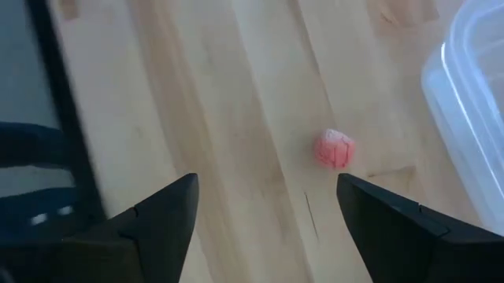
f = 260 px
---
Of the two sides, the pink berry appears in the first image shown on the right.
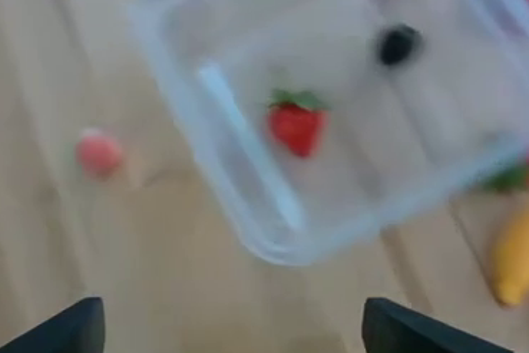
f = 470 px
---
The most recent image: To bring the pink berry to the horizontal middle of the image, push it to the right.
